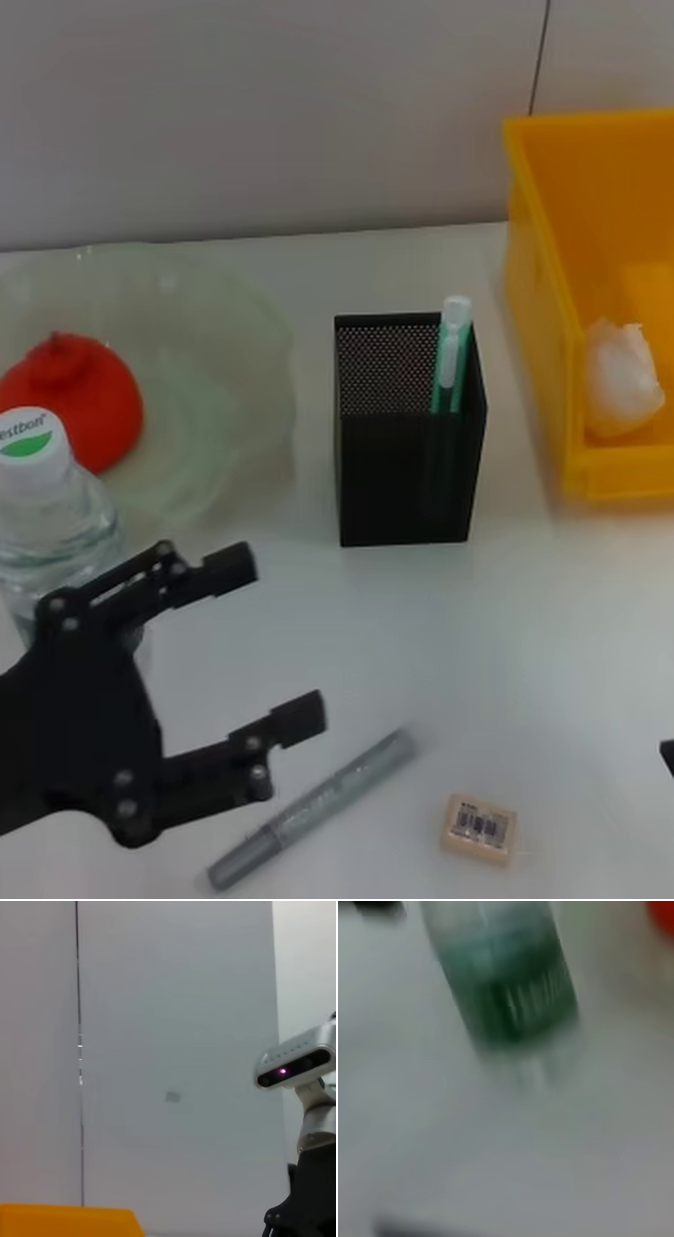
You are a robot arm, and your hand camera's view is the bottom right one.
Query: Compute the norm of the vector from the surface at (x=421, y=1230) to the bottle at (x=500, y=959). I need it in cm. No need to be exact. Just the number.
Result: 13
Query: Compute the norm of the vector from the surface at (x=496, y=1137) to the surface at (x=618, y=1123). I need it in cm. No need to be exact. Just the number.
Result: 6
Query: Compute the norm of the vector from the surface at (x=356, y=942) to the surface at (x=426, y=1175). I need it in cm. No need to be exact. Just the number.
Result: 25
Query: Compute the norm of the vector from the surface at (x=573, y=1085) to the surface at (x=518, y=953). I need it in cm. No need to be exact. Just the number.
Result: 8
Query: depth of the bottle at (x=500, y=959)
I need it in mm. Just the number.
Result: 387
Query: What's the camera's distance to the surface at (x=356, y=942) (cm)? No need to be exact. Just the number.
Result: 60
